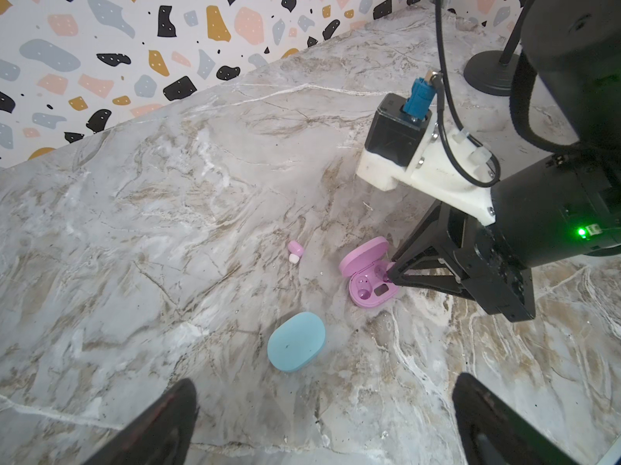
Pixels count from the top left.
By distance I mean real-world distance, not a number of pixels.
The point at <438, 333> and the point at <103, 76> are 619 mm apart.
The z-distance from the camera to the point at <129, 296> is 316 mm.
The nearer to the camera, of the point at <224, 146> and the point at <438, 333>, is the point at <438, 333>.
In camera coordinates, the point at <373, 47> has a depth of 561 mm.
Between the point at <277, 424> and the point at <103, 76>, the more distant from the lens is the point at <103, 76>.
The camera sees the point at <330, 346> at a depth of 264 mm.
